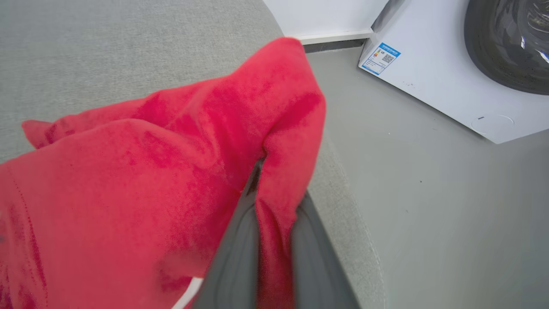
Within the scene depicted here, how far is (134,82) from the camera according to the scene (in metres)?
0.188

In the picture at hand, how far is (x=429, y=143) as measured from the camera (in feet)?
2.278

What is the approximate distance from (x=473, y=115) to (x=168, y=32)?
0.921m

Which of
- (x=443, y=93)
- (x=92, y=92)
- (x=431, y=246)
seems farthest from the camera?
(x=443, y=93)

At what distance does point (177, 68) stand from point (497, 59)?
2.235 ft

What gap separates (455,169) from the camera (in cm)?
68.2

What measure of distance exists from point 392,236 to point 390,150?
25.6 cm

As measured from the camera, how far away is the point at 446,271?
0.551 meters

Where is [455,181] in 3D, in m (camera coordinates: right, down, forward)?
(0.594, 0.098, 0.665)

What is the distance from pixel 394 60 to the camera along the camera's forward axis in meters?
0.643

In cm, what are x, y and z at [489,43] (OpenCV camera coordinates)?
(48.4, -24.2, 44.2)

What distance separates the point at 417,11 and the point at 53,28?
68.2 cm

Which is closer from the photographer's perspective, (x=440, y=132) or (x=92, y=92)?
(x=92, y=92)

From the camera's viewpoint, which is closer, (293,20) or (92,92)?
(92,92)

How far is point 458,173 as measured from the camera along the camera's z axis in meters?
0.679

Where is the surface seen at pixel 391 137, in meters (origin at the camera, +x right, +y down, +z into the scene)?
(0.380, -0.044, 0.671)

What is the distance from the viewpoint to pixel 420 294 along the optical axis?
0.510 meters

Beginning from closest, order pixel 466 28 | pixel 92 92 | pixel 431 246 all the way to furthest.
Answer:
pixel 92 92
pixel 466 28
pixel 431 246

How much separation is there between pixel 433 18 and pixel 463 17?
59 millimetres

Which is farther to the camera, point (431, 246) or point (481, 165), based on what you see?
point (481, 165)

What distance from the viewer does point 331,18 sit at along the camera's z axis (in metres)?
0.607

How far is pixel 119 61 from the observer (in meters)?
0.192

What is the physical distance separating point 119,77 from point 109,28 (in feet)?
0.211
